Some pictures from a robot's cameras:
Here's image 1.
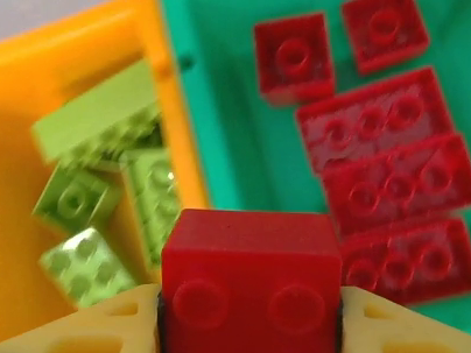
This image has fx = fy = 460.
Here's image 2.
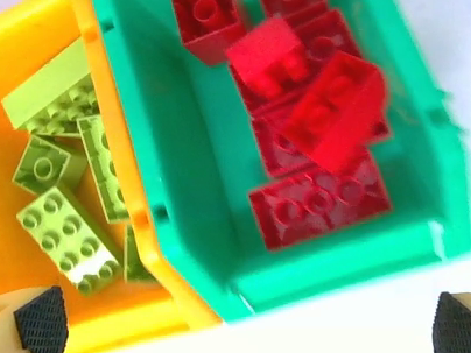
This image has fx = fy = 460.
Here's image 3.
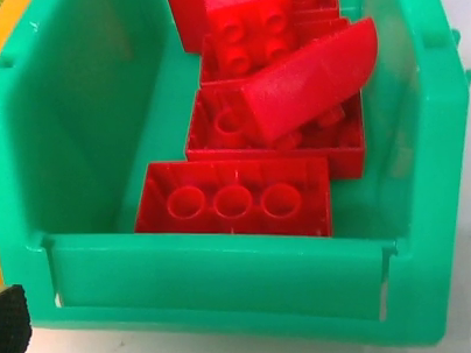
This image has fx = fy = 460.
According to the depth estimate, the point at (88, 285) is 0.129 m from the camera.
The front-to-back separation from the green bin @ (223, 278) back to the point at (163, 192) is 0.041 m.
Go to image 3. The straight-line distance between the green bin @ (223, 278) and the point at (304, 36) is 0.113 m.
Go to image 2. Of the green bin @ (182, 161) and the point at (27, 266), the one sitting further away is the point at (27, 266).
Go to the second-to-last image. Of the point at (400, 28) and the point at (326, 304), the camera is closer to the point at (400, 28).
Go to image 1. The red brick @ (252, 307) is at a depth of 0.081 m.
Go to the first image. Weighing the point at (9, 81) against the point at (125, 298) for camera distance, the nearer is the point at (125, 298).
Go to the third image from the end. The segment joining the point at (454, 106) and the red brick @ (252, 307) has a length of 0.166 m.
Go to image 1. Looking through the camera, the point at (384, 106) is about 0.204 m away.
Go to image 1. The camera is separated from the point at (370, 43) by 0.205 m.
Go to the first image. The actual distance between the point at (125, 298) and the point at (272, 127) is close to 0.161 m.
